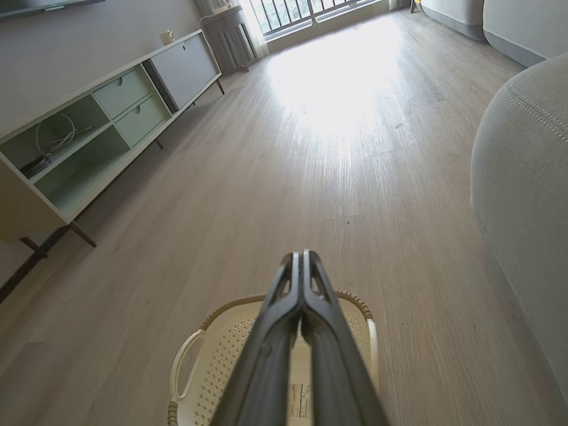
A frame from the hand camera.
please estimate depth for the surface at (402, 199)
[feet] 2.6
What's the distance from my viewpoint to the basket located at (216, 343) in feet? 1.6
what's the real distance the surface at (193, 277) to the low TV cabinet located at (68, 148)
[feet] 2.9
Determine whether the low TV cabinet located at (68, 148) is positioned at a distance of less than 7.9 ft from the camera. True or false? True
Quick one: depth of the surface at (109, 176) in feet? 4.4
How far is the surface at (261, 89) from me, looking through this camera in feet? 7.5
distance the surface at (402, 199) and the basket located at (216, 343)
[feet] 1.9
